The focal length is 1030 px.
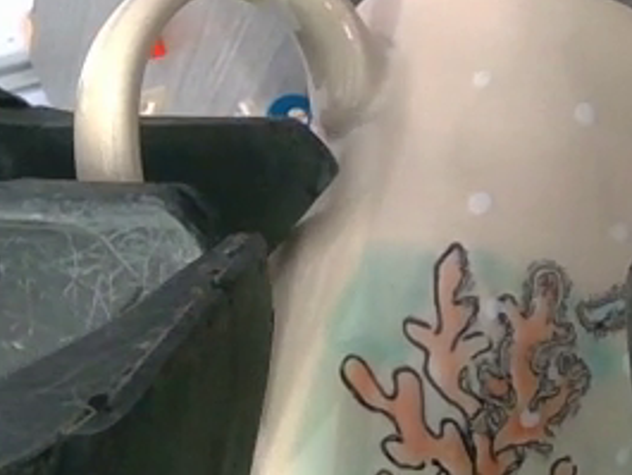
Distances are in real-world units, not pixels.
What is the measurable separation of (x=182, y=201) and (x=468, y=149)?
5.2 centimetres

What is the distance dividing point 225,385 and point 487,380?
0.200 ft

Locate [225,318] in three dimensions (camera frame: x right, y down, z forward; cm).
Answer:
(-1.0, 0.9, 12.6)

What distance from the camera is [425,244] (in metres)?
0.174

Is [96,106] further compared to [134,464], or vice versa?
[96,106]

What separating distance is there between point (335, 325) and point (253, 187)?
27 mm

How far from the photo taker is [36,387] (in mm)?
98

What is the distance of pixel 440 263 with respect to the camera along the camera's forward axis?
173mm

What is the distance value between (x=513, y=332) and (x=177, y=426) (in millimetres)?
81

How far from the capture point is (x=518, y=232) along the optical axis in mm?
175

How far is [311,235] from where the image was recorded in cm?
17.8

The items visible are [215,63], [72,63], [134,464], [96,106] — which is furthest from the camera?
[72,63]

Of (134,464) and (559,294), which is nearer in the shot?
(134,464)

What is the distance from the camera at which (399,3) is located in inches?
7.66

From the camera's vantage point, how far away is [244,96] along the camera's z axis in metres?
0.529

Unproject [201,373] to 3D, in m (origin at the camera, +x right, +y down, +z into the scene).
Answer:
(-0.012, 0.014, 0.115)

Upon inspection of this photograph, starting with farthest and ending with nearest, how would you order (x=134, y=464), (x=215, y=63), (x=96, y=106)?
(x=215, y=63), (x=96, y=106), (x=134, y=464)

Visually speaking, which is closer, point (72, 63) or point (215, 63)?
point (215, 63)

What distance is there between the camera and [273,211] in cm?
17.7

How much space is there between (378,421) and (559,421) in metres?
0.031

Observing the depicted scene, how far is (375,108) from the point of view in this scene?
0.601 ft

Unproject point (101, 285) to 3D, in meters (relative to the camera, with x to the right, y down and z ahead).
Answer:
(-0.031, 0.007, 0.160)

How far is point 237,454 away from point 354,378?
41mm
